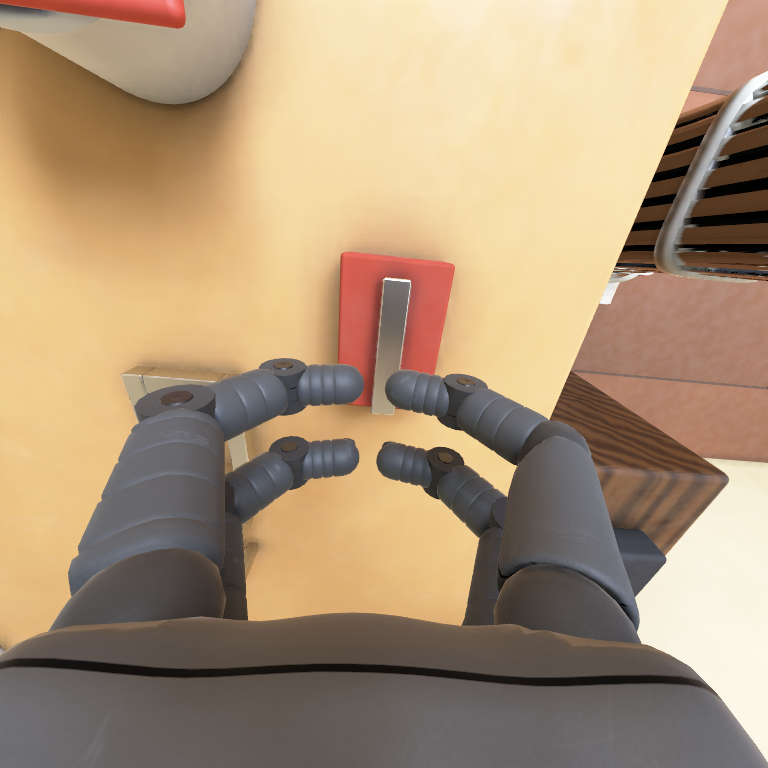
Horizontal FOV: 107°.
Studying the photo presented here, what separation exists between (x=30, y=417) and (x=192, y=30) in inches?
14.54

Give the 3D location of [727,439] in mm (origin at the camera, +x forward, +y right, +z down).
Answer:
(1412, 1733, 280)

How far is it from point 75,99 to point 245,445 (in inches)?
10.63

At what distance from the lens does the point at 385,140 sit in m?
0.19

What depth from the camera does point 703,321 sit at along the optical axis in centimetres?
114.5

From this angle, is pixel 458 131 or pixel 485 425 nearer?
pixel 485 425

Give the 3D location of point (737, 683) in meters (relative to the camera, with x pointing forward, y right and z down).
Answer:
(0.650, 0.821, 0.695)

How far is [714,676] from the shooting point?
0.66m

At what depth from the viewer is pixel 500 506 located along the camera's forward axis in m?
0.10

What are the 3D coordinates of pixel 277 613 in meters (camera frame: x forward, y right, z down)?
(0.454, -0.173, 0.372)

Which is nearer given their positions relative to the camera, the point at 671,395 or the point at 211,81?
the point at 211,81

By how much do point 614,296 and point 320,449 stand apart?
140.3 centimetres

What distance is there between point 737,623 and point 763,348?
44.40 inches

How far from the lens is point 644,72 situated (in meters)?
0.18

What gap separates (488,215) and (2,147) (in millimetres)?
340

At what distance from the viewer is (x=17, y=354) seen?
0.839 ft

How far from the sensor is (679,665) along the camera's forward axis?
30mm

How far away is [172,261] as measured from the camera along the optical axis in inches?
8.74

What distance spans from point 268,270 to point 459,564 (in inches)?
17.25

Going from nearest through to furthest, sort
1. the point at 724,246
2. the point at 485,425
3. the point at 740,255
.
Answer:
1. the point at 485,425
2. the point at 740,255
3. the point at 724,246

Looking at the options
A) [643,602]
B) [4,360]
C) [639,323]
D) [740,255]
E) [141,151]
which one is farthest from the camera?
[639,323]

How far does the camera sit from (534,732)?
2.3 centimetres

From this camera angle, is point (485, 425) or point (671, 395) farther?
point (671, 395)
